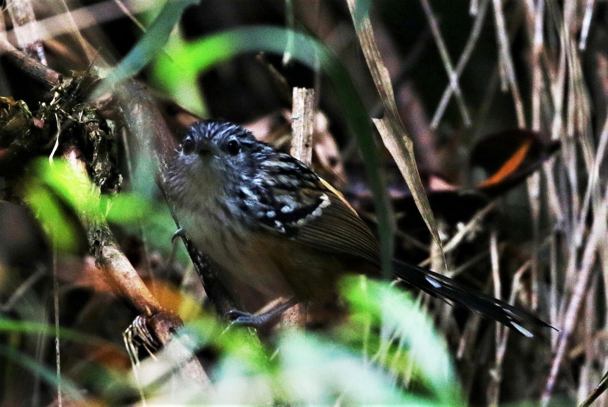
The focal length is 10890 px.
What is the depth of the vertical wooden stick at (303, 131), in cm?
372.1
